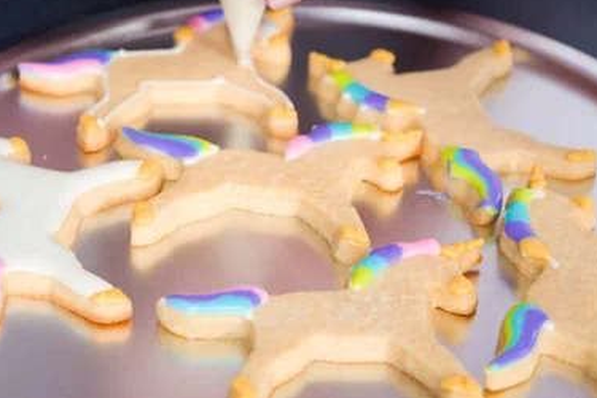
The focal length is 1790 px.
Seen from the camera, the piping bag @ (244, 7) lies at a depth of 26.3 in.
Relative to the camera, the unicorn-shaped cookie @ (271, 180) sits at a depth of 24.2 in.
